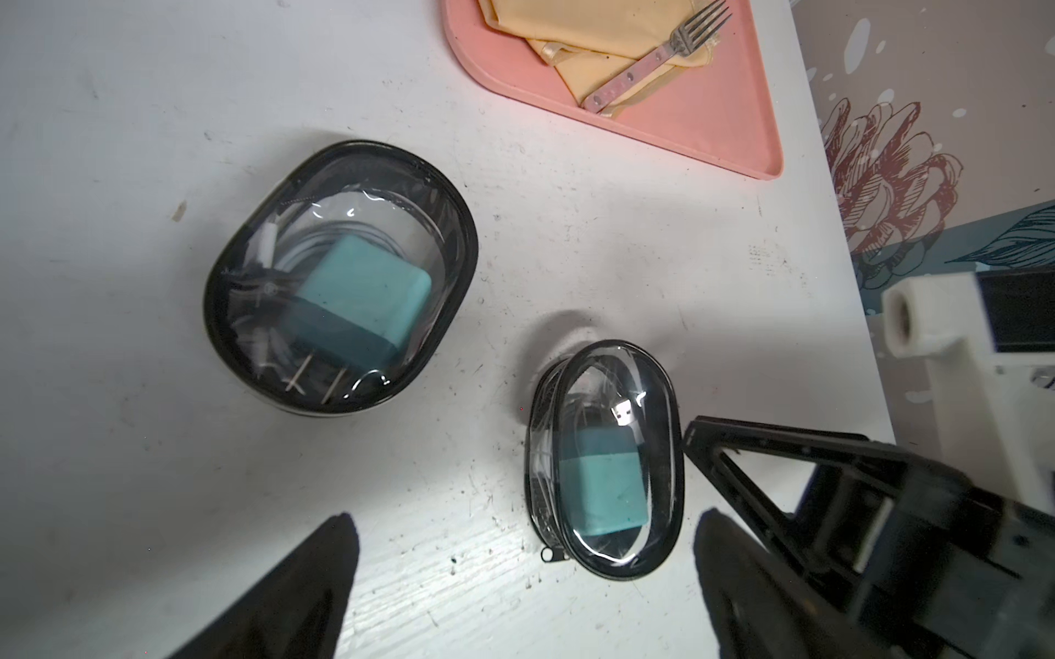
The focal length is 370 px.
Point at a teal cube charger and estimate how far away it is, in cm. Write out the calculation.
Position in the image: (360, 298)
Opposite edges: (331, 355), (385, 251)
Size in the image = sqrt((385 - 331)^2 + (355 - 251)^2) = 117 px
Physical size: about 4.2 cm
Depth = focal length * physical size / size in the image = 370 * 4.2 / 117 = 13.3 cm
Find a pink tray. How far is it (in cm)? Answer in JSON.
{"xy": [709, 117], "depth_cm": 35.4}
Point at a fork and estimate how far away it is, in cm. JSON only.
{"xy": [690, 35], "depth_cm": 33.9}
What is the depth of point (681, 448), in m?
0.190
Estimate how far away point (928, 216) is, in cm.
48.7
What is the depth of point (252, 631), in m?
0.062
